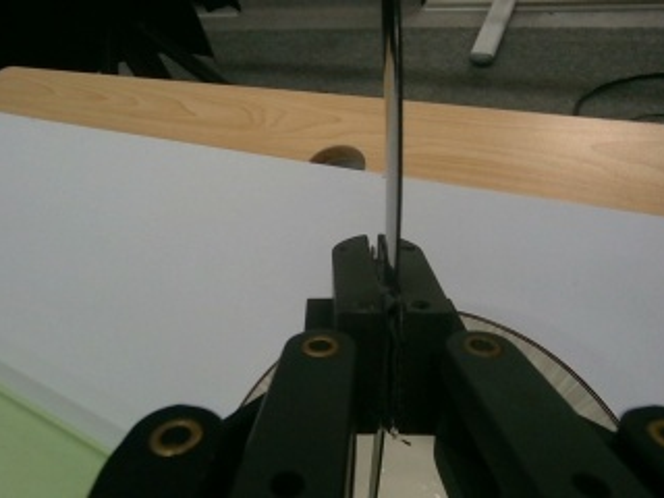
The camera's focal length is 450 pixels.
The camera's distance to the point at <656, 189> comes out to 27.5cm.
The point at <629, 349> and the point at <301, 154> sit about 26.7cm from each other.
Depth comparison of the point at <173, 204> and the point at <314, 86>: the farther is the point at <314, 86>.
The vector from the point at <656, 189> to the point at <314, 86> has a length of 128.0cm.
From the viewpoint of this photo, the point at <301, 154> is 37.7cm away.
